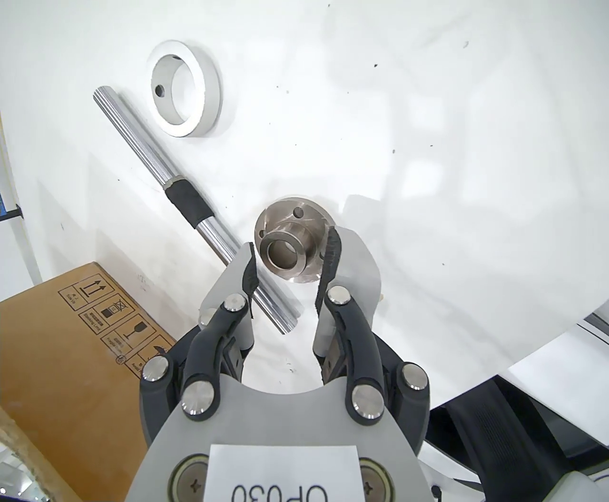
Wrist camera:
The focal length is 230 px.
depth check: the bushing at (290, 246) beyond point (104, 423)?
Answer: Nope
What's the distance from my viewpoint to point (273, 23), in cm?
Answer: 10.7 cm
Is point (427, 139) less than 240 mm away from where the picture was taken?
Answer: Yep
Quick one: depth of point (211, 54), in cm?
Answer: 12.6 cm
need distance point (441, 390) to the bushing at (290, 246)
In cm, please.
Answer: 14.6 cm
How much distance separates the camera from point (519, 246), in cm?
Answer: 10.0 cm
